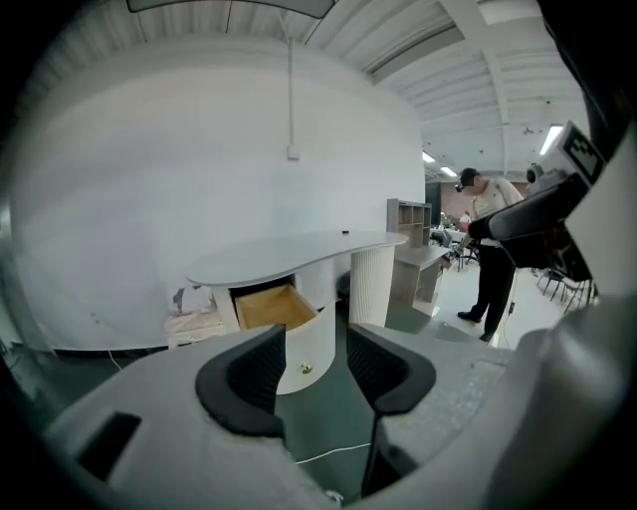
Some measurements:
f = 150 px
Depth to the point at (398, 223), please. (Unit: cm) approx. 147.8 cm
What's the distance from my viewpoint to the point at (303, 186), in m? approx. 1.034 m
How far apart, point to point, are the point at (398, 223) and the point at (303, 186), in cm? approx. 107.4 cm
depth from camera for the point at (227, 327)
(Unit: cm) approx. 56.0 cm
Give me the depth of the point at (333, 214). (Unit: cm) approx. 121.2 cm
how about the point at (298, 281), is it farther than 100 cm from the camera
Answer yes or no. no
